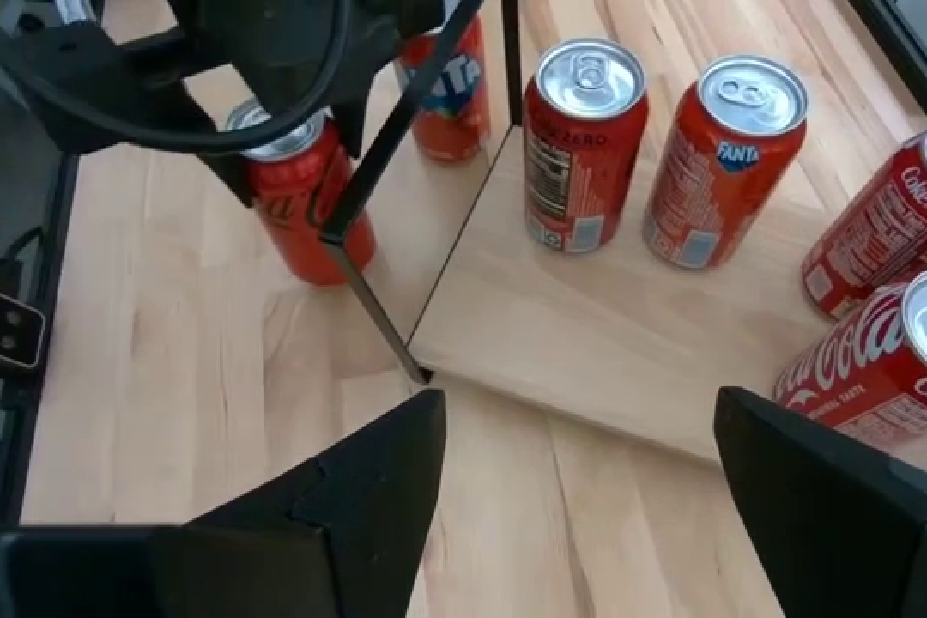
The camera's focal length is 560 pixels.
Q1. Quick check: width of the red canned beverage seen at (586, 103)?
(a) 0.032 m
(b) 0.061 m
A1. b

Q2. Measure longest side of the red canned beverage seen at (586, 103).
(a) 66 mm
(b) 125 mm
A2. b

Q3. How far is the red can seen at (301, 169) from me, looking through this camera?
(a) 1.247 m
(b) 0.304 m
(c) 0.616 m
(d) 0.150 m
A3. b

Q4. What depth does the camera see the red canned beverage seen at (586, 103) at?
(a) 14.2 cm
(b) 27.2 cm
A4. b

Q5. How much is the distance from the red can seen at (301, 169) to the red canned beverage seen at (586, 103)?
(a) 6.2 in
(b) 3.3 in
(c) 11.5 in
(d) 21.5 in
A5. a

